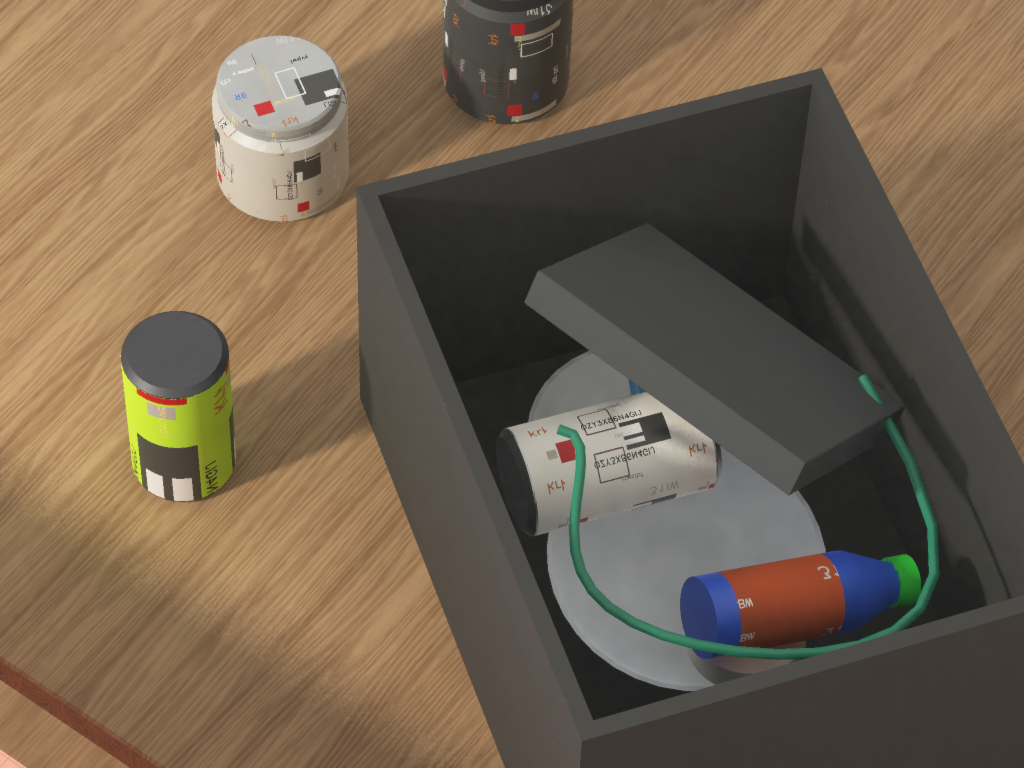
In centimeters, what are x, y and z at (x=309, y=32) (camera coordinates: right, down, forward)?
(-14.1, -24.4, 256.4)

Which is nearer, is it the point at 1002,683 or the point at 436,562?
the point at 1002,683

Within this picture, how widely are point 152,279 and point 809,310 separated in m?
0.433

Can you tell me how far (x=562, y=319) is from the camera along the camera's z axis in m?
2.174

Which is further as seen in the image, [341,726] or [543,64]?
[543,64]

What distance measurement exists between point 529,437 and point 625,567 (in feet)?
0.422

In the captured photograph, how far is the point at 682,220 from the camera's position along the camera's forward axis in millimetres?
2330

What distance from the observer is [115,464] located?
7.716ft

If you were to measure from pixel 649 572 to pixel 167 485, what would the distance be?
12.30 inches

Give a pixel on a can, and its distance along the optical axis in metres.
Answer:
(179,405), 2.245 metres

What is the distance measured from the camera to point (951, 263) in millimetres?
2460

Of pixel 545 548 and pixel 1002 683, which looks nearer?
pixel 1002 683

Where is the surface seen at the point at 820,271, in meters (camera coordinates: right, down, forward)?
(0.196, -0.071, 2.344)

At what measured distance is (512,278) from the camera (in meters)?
2.318

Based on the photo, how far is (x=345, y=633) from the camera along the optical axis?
2.283m

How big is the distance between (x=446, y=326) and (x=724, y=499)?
215 mm

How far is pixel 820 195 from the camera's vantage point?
230.3 centimetres

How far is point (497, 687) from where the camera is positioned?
7.172 feet
